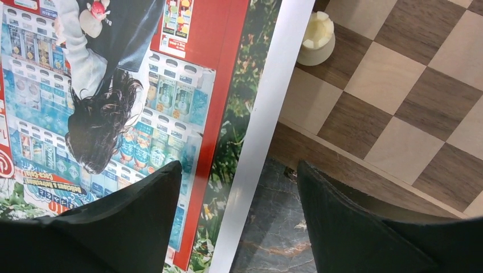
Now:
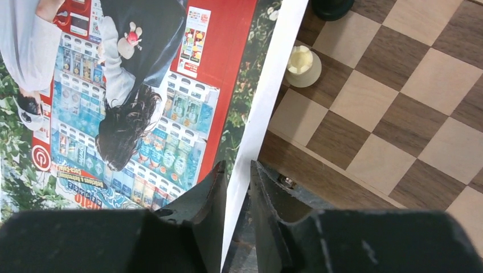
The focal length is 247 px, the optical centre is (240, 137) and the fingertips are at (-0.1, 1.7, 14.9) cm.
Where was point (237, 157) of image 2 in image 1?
[242, 153]
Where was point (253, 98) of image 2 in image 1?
[259, 80]
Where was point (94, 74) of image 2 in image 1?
[53, 58]
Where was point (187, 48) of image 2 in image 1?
[170, 20]
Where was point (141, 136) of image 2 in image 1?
[121, 132]
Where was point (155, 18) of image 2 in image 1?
out of view
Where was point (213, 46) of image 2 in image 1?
[204, 16]
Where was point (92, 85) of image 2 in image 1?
[53, 72]
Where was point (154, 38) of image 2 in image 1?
[126, 9]
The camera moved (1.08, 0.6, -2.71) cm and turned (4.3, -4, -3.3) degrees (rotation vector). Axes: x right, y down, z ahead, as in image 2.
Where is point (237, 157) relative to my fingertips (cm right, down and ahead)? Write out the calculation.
Same point in image 1: (242, 153)
Lens distortion: small
Without the rotation = (242, 153) rotated by (-4.3, 4, 3.3) degrees = (258, 172)
Disparity in x = 258 − 237 = 21 px
Pixels from centre = 258 − 240 = 18 px
Depth = (focal length × move right − pixels from centre × move ahead) ÷ disparity = (247 × 1.08 − 18 × (-2.71)) ÷ 21 = (266.76 − (-48.78)) ÷ 21 = 315.54 ÷ 21 = 15.0 cm
Right of the camera = (x − centre x) × depth ÷ focal length = (237 − 240) × 15.0 ÷ 247 = -0.2 cm
Down from the camera = (y − centre y) × depth ÷ focal length = (157 − 137) × 15.0 ÷ 247 = 1.2 cm
From the fingertips = (right, down, depth) − fingertips = (-0.2, 1.2, 15.0) − (-0.1, 1.7, 14.9) = (-0.1, -0.5, 0.1) cm
Would the fingertips close on that exact spot? yes
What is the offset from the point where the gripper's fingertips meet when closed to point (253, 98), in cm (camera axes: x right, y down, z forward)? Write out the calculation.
Same point in image 1: (259, 80)
Lens distortion: small
Without the rotation = (259, 80) rotated by (-4.3, 4, 3.3) degrees = (279, 101)
Disparity in x = 279 − 253 = 26 px
Pixels from centre = 279 − 240 = 39 px
Depth = (focal length × move right − pixels from centre × move ahead) ÷ disparity = (247 × 1.08 − 39 × (-2.71)) ÷ 26 = (266.76 − (-105.69)) ÷ 26 = 372.45 ÷ 26 = 14.3 cm
Right of the camera = (x − centre x) × depth ÷ focal length = (253 − 240) × 14.3 ÷ 247 = 0.8 cm
Down from the camera = (y − centre y) × depth ÷ focal length = (98 − 137) × 14.3 ÷ 247 = -2.3 cm
From the fingertips = (right, down, depth) − fingertips = (0.8, -2.3, 14.3) − (-0.1, 1.7, 14.9) = (0.9, -4.0, -0.6) cm
Would the fingertips close on that exact spot? no
